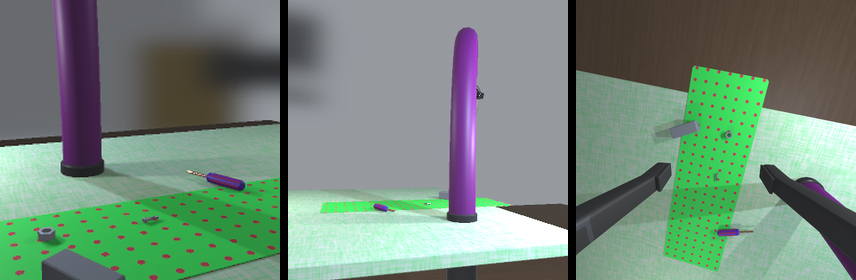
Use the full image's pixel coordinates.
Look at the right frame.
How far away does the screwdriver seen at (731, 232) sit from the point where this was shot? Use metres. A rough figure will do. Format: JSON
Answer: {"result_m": 0.47}
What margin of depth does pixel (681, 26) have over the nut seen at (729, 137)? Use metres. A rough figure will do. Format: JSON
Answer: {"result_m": 0.72}
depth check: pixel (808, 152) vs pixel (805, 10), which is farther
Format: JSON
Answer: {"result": "pixel (805, 10)"}
